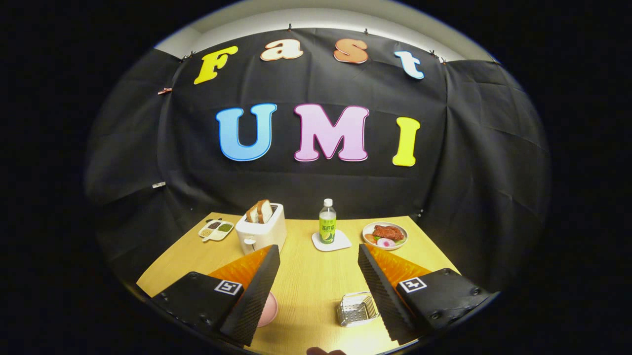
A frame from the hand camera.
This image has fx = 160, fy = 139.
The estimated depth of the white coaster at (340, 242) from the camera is 594 millimetres.
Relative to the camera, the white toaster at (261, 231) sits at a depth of 444 millimetres.
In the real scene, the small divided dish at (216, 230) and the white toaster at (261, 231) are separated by 385 millimetres, point to point.
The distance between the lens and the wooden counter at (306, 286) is 382 millimetres.
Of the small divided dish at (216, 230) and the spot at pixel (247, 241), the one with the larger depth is the small divided dish at (216, 230).
